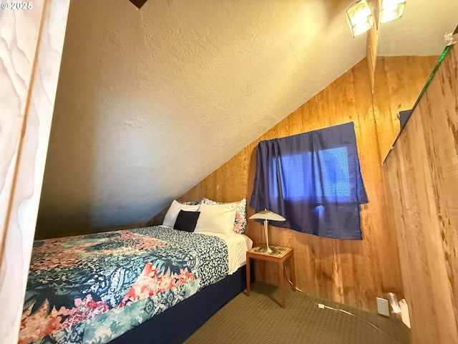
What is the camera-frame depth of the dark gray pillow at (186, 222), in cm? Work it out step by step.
Edges: (189, 210), (183, 231)
Actual span parallel to the image plane ≈ 28.6 cm
Apparent span = √((189 − 183)² + (231 − 210)²) = 22 px
Focal length ≈ 190 px
Distance from the camera = focal length × actual span ÷ apparent span = 190 × 28.6 ÷ 22 = 247.0 cm
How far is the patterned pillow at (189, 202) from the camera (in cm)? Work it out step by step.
Edges: (179, 202), (203, 199)
Actual span parallel to the image plane ≈ 37.0 cm
Apparent span = √((203 − 179)² + (202 − 199)²) = 24 px
Distance from the camera = focal length × actual span ÷ apparent span = 190 × 37.0 ÷ 24 = 292.9 cm
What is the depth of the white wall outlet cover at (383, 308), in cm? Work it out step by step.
Edges: (382, 297), (384, 316)
Actual span parallel to the image plane ≈ 16.0 cm
Apparent span = √((384 − 382)² + (316 − 297)²) = 19 px
Distance from the camera = focal length × actual span ÷ apparent span = 190 × 16.0 ÷ 19 = 160.0 cm
